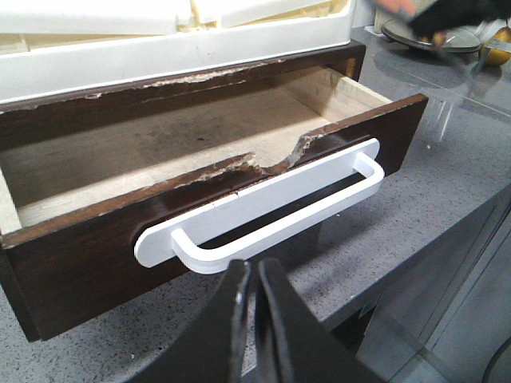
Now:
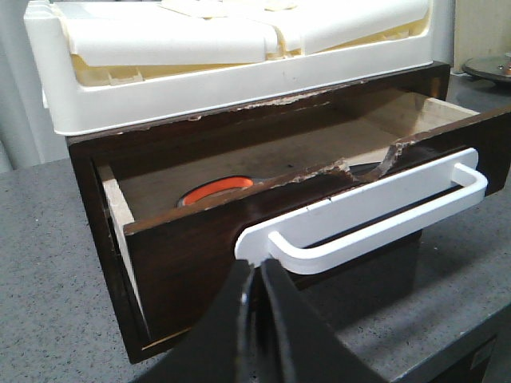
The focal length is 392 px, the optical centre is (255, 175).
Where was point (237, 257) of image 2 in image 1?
[137, 257]
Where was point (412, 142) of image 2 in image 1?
[320, 135]
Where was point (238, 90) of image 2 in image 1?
[145, 64]
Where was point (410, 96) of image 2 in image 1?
[326, 73]
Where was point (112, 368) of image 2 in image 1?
[9, 347]
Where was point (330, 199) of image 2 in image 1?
[237, 193]
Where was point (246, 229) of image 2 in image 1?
[147, 229]
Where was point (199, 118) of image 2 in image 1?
[98, 96]
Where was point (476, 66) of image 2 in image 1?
[393, 29]
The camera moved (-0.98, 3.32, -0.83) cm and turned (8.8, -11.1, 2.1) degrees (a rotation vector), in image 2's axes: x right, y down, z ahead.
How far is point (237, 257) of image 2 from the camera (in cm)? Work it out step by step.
In image 1: (137, 257)
Lens distortion: small
Corrected for the turn = (137, 257) rotated by (-8.8, 11.1, -2.1) degrees = (217, 321)
Parallax in y = 321 - 257 = 64 px
Pixels from centre = 321 - 175 = 146 px
Depth = (focal length * move down - pixels from centre * move ahead) / parallax = (392 * 3.32 - 146 * (-0.83)) / 64 = (1301.44 - (-121.18)) / 64 = 1422.62 / 64 = 22.2 cm
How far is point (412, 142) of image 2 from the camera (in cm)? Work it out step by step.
In image 1: (320, 135)
Lens distortion: small
Corrected for the turn = (320, 135) rotated by (-8.8, 11.1, -2.1) degrees = (401, 191)
Parallax in y = 191 - 142 = 49 px
Pixels from centre = 191 - 175 = 16 px
Depth = (focal length * move down - pixels from centre * move ahead) / parallax = (392 * 3.32 - 16 * (-0.83)) / 49 = (1301.44 - (-13.28)) / 49 = 1314.72 / 49 = 26.8 cm
